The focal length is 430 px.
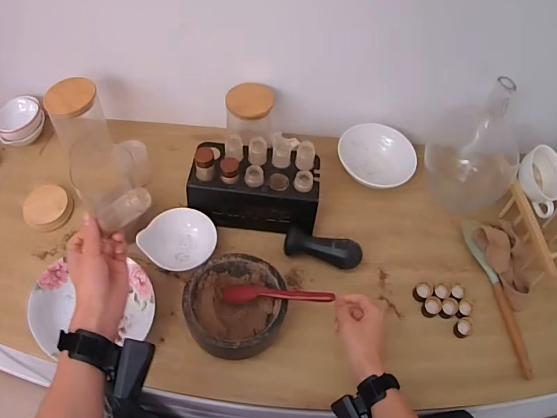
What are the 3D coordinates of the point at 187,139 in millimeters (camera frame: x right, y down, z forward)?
(-185, -141, 841)

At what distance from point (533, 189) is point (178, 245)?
0.644 m

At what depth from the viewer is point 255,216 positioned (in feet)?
2.278

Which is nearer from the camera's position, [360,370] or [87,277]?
[87,277]

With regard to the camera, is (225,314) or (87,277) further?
(225,314)

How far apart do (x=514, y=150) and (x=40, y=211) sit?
0.853 meters

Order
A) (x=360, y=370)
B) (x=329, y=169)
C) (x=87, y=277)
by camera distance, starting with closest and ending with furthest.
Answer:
(x=87, y=277) < (x=360, y=370) < (x=329, y=169)

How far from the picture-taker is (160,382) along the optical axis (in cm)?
56.2

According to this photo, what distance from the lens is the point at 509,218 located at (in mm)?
745

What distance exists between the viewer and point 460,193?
29.50 inches

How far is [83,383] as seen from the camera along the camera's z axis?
37.8 cm

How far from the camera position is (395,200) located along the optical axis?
29.53 inches

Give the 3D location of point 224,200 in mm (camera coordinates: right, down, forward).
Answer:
(-86, -13, 679)

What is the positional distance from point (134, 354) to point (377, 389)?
287 millimetres

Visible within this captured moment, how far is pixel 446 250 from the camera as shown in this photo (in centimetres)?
70.9

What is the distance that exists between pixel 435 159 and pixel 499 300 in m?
0.277

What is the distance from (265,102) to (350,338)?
41.0 centimetres

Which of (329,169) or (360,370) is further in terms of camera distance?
(329,169)

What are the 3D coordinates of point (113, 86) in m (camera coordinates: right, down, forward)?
(-0.338, -0.250, 0.801)

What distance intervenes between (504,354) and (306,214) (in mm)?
431

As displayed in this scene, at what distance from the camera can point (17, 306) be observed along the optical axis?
1.937ft

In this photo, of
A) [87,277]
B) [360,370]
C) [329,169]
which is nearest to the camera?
[87,277]

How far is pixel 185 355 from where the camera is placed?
0.593 metres
